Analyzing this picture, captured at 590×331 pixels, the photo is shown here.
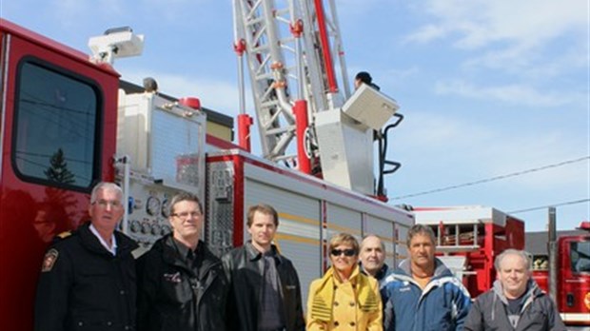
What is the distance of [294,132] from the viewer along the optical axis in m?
10.6

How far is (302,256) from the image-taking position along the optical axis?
24.0 ft

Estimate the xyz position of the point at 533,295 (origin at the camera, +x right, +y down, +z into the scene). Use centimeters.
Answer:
(132, 72, 475)

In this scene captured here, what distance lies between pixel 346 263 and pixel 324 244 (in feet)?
9.10

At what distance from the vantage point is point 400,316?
15.9 ft

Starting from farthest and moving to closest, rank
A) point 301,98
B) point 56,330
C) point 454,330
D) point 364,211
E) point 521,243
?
1. point 521,243
2. point 301,98
3. point 364,211
4. point 454,330
5. point 56,330

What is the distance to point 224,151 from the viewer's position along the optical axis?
256 inches

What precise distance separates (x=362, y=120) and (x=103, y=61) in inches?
193

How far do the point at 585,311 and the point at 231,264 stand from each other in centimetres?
992

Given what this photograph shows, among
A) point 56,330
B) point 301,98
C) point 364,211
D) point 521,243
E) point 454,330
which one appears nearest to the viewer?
point 56,330

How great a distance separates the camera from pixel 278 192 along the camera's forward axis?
7.00 meters

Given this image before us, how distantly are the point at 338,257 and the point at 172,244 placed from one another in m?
0.98

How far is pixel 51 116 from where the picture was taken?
4.73 m

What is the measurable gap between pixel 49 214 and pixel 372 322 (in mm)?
1879

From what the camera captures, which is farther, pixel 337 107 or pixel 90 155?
pixel 337 107

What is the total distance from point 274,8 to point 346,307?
637cm

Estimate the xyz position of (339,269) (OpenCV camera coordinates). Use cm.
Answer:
(25, 60, 491)

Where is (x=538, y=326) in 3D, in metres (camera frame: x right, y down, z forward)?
(1.32, 0.88, 4.66)

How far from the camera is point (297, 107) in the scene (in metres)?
10.2

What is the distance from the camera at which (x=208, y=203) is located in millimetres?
6430

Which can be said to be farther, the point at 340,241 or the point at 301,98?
the point at 301,98

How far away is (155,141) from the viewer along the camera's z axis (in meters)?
5.88
